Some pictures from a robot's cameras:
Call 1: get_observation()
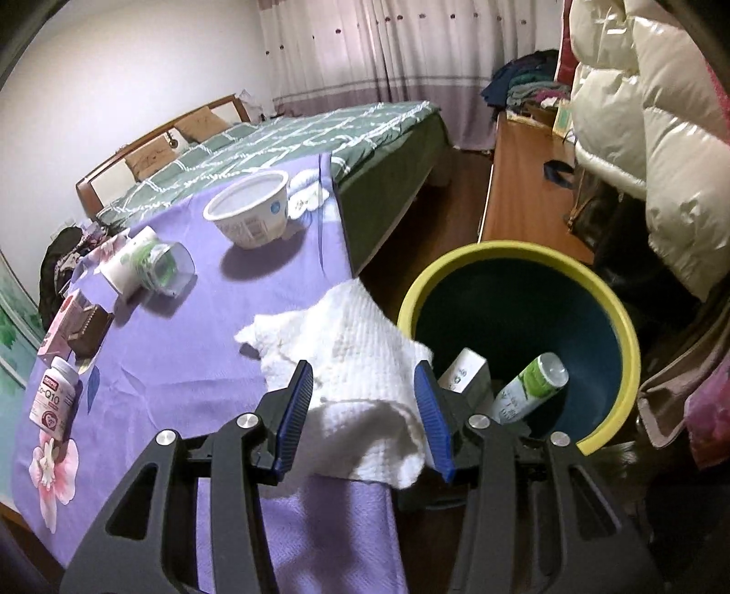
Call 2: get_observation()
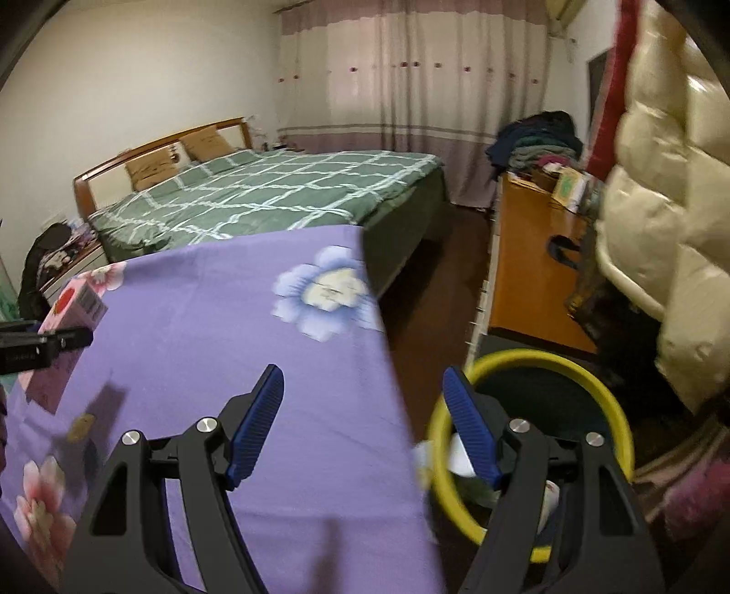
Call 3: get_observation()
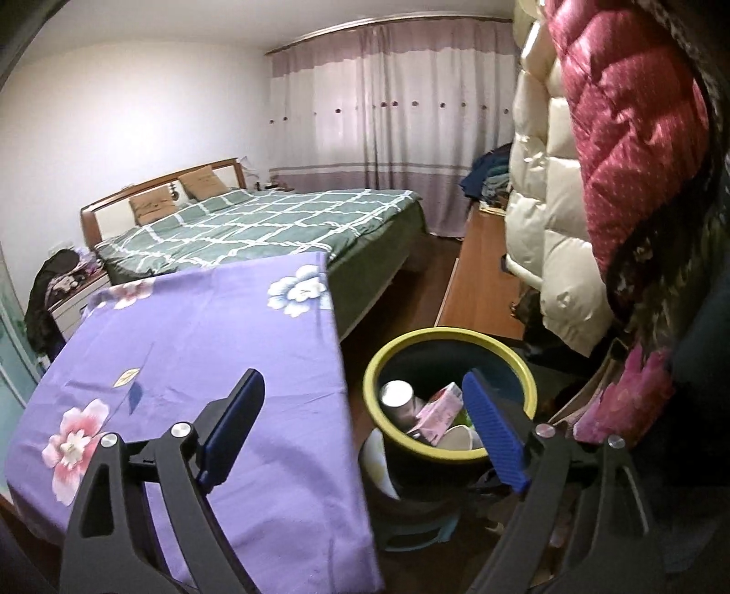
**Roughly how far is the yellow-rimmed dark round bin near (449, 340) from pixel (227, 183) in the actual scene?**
315.4 cm

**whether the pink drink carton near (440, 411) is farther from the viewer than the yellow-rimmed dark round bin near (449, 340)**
no

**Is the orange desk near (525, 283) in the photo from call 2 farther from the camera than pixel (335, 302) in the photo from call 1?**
yes

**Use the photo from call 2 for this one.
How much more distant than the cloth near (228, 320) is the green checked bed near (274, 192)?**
98.3 cm

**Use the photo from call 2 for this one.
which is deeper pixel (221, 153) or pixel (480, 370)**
pixel (221, 153)

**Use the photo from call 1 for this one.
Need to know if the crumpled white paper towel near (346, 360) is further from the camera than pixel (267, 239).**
no

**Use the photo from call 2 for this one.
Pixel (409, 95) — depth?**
222.3 cm

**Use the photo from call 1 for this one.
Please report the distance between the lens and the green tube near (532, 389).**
27.8 cm

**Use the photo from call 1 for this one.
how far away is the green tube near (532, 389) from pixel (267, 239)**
34.2 cm

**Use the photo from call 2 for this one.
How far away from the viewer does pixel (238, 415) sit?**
7.9 cm

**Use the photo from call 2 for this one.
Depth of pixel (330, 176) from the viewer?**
139.1 cm

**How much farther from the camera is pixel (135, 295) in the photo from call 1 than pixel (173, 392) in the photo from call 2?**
6.2 cm

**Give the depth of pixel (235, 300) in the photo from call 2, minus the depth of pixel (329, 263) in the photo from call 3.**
-78.0 cm

